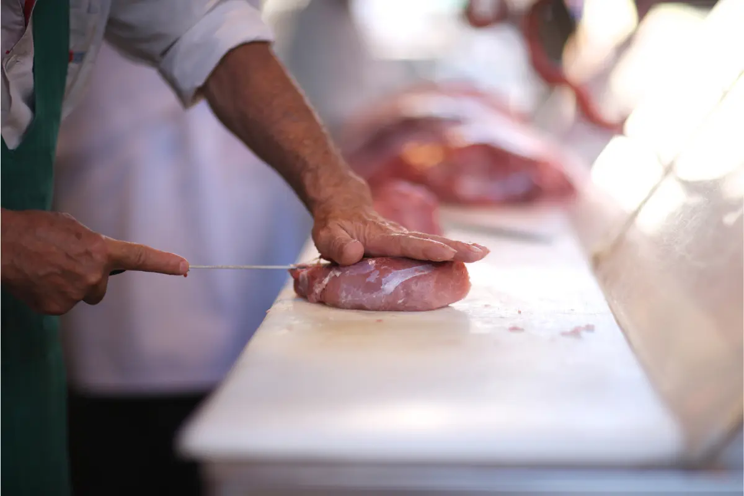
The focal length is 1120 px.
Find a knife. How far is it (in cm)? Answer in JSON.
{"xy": [229, 267], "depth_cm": 114.8}
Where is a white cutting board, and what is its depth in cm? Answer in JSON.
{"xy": [445, 377], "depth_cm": 98.0}
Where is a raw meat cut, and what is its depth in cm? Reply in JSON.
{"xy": [455, 146], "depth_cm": 189.4}
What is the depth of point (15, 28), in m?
1.218
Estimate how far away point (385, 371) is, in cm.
99.6
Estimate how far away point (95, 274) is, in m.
1.065
